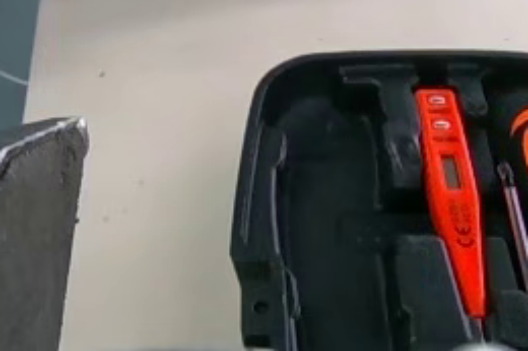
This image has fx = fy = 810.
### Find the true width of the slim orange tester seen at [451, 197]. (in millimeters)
18 millimeters

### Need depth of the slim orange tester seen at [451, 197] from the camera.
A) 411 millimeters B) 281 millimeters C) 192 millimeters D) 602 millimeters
B

